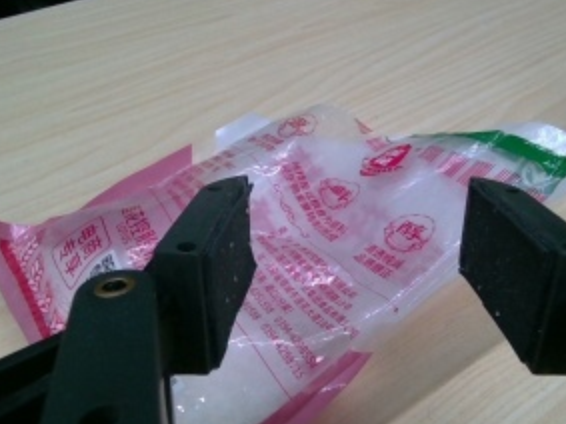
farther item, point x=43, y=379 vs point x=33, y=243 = point x=33, y=243
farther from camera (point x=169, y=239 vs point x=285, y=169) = point x=285, y=169
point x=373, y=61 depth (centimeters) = 31
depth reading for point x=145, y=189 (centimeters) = 21
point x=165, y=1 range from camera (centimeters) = 40
